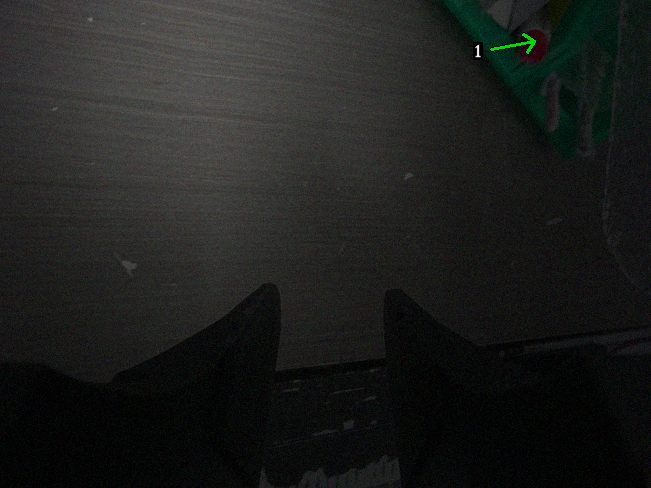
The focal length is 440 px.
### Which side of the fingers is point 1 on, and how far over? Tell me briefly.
Looks like 19.9cm right.

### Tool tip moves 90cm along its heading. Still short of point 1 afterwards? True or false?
false

